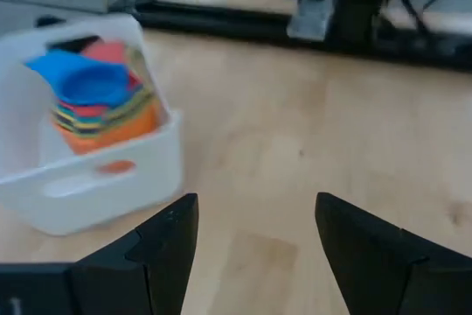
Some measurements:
Q: Are my fingertips within 50cm of the white basket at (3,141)?
(A) No
(B) Yes
A: (B)
